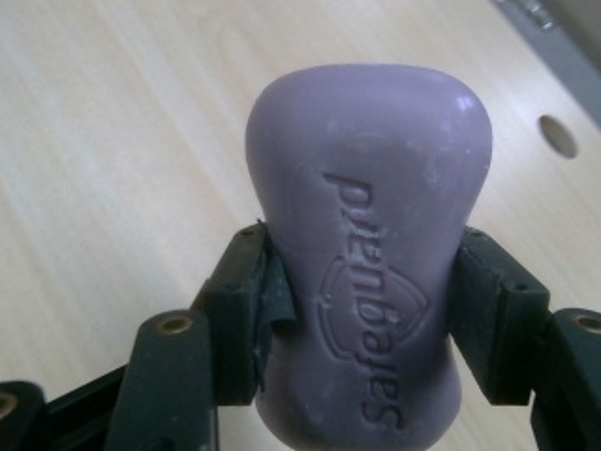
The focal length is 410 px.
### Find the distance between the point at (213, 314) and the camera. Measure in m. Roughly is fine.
0.07 m

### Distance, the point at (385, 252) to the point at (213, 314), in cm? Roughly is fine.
3 cm

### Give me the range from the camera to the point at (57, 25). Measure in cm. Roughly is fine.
21 cm

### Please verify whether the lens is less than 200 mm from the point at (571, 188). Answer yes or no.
no

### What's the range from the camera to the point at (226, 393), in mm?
72 mm

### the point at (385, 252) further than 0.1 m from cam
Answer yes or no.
no

